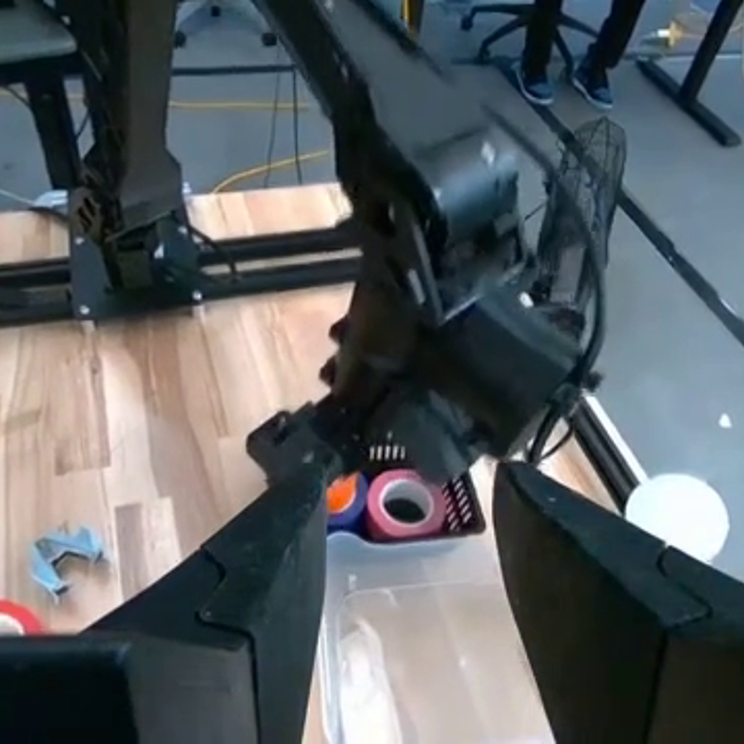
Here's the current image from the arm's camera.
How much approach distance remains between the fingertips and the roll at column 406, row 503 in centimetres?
37.3

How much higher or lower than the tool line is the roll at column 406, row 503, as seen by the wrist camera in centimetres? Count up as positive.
-23.5

